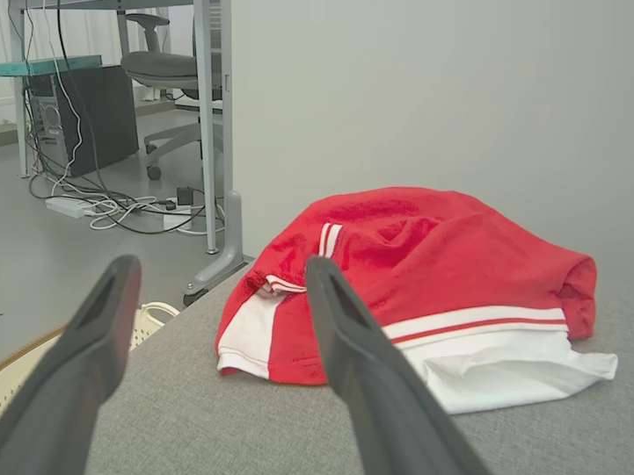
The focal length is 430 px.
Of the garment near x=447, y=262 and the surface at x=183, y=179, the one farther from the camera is the surface at x=183, y=179.
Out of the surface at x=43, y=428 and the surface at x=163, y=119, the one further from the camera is the surface at x=163, y=119.
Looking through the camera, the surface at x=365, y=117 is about 824mm away.
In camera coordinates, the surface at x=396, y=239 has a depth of 355mm.
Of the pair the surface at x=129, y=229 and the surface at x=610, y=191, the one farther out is the surface at x=129, y=229.
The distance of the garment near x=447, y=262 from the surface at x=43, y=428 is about 313mm.
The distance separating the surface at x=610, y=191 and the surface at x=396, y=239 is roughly 508mm.
